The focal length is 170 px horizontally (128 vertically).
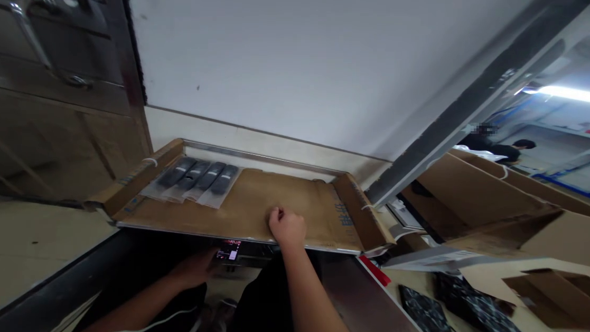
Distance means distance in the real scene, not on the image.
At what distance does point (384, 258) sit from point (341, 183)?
908 mm

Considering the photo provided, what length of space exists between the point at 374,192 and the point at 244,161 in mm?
469

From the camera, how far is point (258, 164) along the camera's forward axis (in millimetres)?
636

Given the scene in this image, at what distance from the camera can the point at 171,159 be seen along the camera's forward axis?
45.1 centimetres

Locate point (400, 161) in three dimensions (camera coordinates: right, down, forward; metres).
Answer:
(0.295, -0.014, 0.530)

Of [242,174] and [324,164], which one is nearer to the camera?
[242,174]

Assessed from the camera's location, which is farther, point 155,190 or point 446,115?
point 446,115

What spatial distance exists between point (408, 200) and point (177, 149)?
85.1 centimetres

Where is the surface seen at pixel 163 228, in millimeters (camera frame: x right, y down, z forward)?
(-286, 179, 316)

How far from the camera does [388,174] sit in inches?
21.68

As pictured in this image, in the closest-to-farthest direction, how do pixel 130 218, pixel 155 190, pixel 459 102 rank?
pixel 130 218 → pixel 155 190 → pixel 459 102

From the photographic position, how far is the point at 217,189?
1.465 feet

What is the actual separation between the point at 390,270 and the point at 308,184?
1.18m

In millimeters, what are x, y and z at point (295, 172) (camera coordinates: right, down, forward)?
(-3, 37, 682)

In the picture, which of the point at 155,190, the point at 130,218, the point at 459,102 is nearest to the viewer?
the point at 130,218

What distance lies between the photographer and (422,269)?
1.29 meters

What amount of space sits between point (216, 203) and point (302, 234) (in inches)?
9.53

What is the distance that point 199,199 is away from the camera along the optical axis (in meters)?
0.40

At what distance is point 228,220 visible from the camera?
1.291 feet

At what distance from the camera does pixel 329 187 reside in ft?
2.21

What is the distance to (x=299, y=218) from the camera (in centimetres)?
40.2

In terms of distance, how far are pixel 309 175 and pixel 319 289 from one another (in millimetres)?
468

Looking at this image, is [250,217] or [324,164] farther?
[324,164]
